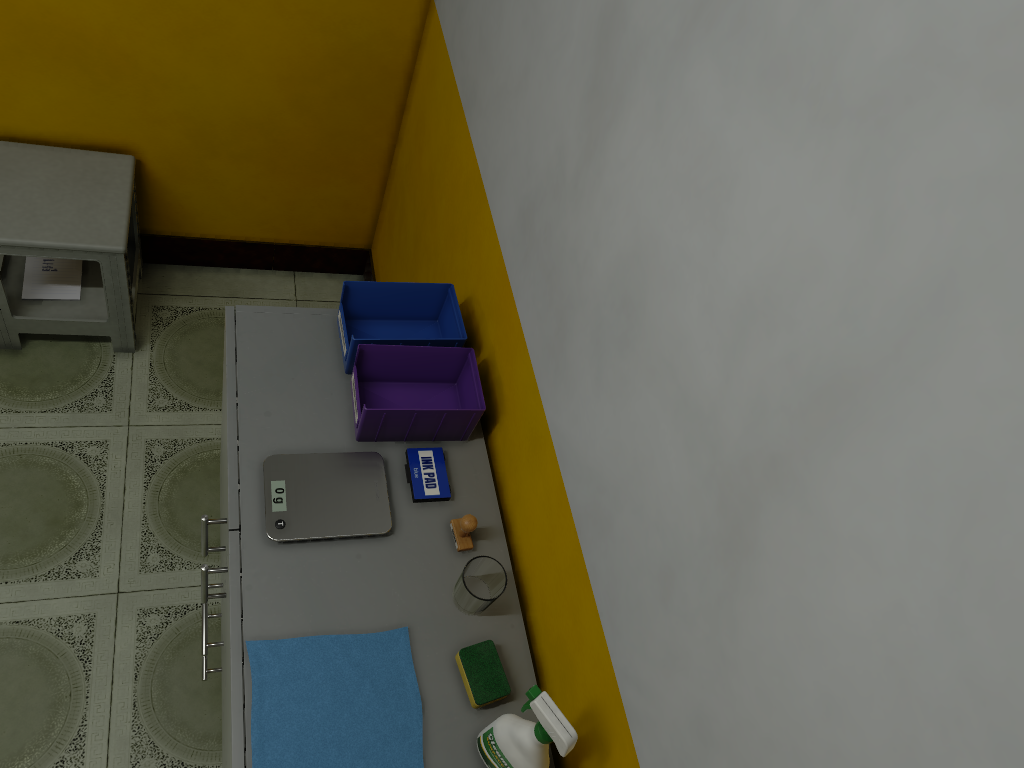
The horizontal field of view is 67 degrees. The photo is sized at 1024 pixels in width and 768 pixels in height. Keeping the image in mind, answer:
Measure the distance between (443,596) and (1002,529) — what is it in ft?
3.21

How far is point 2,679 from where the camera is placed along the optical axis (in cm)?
179.1

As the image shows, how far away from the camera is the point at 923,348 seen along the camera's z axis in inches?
24.87

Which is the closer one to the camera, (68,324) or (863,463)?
(863,463)

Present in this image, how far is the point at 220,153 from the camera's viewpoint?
2281 mm

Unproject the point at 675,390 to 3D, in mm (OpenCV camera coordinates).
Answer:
(205, 8, 965)

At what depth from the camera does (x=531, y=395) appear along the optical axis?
4.564 ft

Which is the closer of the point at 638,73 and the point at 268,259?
the point at 638,73

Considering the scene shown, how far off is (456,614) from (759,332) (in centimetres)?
80.2

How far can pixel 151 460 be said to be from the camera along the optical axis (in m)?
2.19

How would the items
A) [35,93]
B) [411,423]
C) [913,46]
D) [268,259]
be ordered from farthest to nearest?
1. [268,259]
2. [35,93]
3. [411,423]
4. [913,46]

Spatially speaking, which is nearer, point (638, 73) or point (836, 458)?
point (836, 458)

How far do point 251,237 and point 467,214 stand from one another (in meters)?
1.15

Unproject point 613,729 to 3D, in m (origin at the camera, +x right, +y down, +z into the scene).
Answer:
(0.146, 0.498, 1.109)

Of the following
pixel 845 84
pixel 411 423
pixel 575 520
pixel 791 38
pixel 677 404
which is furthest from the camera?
pixel 411 423

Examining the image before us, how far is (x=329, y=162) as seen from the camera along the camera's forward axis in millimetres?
2390

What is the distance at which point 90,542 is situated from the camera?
2020 mm

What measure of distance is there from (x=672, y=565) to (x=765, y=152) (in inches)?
19.83

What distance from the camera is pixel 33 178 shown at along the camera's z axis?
204.4 cm

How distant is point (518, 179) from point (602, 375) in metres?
0.50

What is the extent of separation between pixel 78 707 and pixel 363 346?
1.15m

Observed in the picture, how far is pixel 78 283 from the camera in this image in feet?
7.54

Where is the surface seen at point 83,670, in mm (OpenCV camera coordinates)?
(-1032, 690, 1851)
